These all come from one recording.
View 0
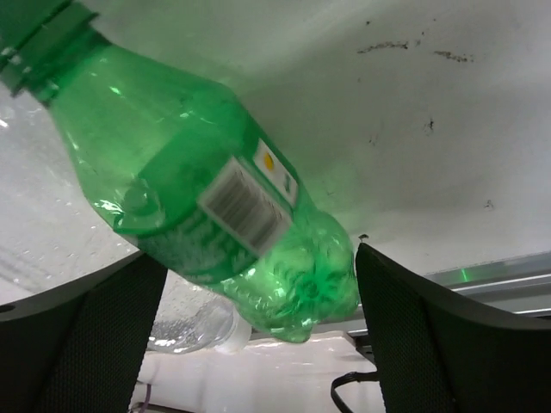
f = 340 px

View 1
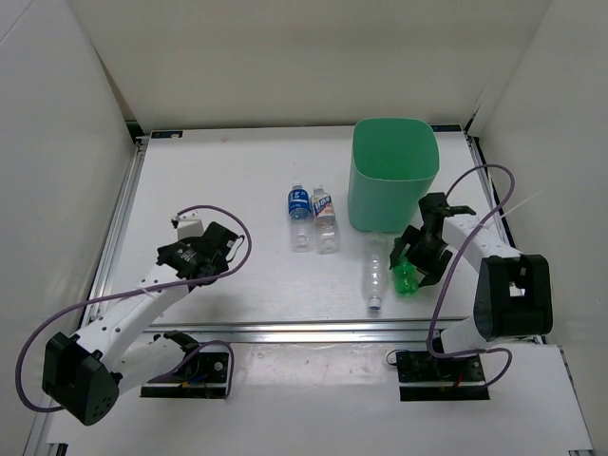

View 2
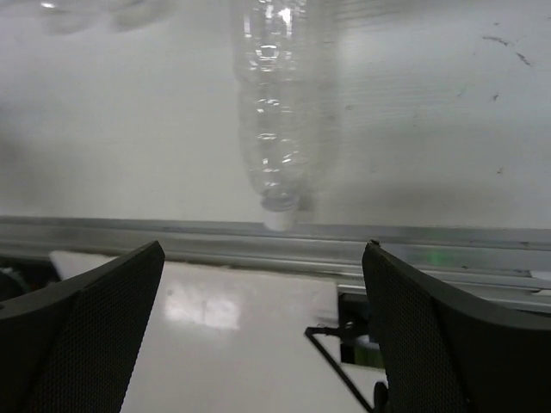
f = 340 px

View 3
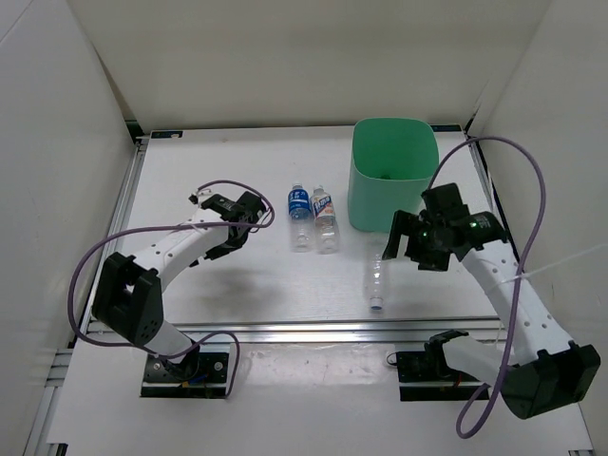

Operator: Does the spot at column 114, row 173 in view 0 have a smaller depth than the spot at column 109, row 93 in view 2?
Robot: yes
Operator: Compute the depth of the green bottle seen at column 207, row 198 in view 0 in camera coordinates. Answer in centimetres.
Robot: 9.3 centimeters
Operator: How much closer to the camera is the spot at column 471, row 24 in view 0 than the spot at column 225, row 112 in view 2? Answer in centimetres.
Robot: 19.9 centimeters
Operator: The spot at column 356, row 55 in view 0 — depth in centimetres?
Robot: 10.9 centimeters
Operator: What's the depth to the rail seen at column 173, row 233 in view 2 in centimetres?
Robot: 38.9 centimeters
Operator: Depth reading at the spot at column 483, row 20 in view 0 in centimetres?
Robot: 9.7 centimeters
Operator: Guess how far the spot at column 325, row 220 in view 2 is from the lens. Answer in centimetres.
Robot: 31.8 centimeters
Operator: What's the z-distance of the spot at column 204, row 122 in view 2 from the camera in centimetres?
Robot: 30.8 centimeters
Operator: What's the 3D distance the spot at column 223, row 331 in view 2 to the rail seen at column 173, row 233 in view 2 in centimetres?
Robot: 14.9 centimeters
